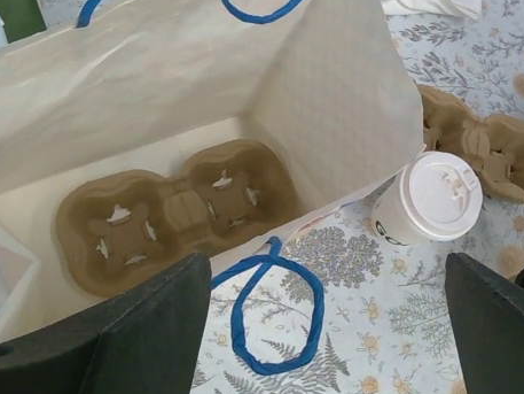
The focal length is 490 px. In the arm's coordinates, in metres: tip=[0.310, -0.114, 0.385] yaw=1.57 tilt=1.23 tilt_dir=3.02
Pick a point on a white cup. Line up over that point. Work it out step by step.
White cup: pixel (430, 202)
Where the gripper would land: (215, 331)
Error right in the picture ≈ 0.179 m
Error up in the picture ≈ 0.114 m
Picture right, in the arm's axes = (cos(yaw), sin(yaw)) = (cos(1.57), sin(1.57)) = (0.001, 1.000)
Picture up, in the arm's axes = (-sin(yaw), cos(yaw)) = (-1.000, 0.001)
Move = error right × picture right + error up × picture up = 0.179 × (0.001, 1.000) + 0.114 × (-1.000, 0.001) = (-0.114, 0.179) m
Target = tip + move = (0.310, -0.114) + (-0.114, 0.179) = (0.196, 0.065) m
Distance to move = √((-0.114)² + 0.179²) = 0.212 m
Lined up before the move (within 0.02 m)? 0.212 ≥ 0.02, so no
